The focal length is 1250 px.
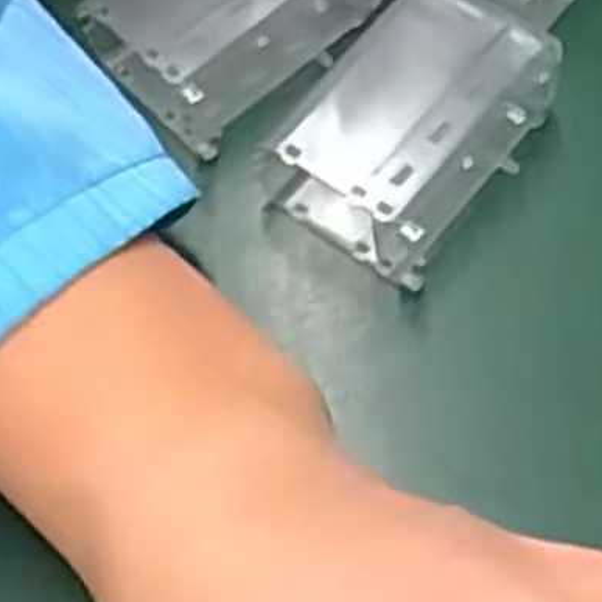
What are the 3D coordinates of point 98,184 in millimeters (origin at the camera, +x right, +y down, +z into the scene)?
(-35, -20, 217)

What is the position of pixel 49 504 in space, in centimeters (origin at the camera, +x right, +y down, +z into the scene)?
(-4.0, 3.2, 19.5)

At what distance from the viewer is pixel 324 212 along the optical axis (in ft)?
0.890

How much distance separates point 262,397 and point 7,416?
4.0 centimetres

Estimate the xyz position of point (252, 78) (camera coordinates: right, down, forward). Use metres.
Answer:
(-0.011, -0.049, 0.282)

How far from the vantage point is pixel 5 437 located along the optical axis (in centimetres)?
19.6

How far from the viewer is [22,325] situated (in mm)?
195

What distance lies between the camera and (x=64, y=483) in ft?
0.629

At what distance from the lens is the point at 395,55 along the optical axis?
26.3cm

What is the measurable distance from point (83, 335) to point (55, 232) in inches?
0.73

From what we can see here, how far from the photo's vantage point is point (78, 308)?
200 mm

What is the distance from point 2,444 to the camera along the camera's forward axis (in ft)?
0.647

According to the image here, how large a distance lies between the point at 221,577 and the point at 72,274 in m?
0.063

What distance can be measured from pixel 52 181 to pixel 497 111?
0.313ft

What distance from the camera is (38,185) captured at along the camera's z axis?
206 mm

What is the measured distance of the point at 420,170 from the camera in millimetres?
247

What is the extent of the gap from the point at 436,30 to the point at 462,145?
3.0 centimetres
